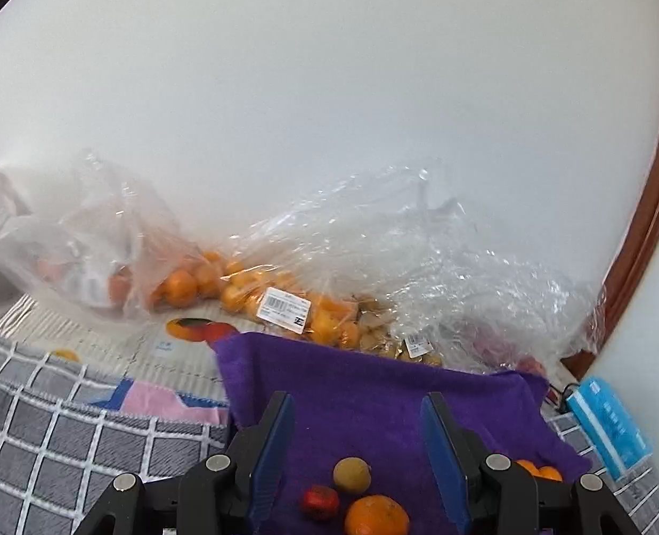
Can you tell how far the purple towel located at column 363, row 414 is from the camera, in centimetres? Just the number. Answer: 27.0
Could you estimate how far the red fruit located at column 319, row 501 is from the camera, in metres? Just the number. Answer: 0.162
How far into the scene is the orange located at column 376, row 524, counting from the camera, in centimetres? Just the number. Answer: 14.6
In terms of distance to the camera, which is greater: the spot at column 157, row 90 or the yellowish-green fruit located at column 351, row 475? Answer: spot at column 157, row 90
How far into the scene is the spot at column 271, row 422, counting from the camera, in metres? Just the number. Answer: 0.088
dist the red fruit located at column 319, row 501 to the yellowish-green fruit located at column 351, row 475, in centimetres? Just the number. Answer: 3.2
